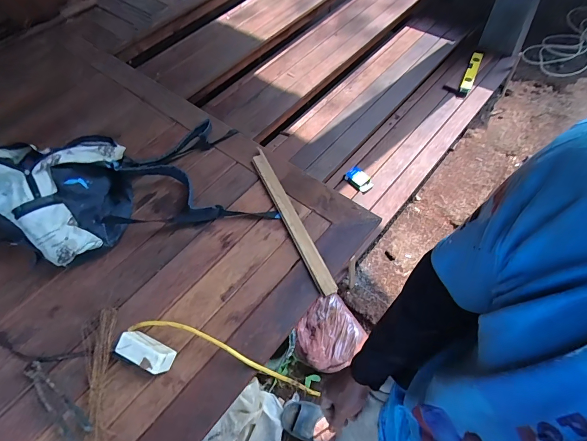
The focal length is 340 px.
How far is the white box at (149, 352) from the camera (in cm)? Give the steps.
Opposite edges: (119, 337), (171, 366)
Actual size: about 11.9 cm
Size in pixels = sqrt((171 - 119)^2 + (366 - 337)^2) = 60 px
Distance from the camera = focal length * actual size / size in pixels = 340 * 11.9 / 60 = 67.4 cm
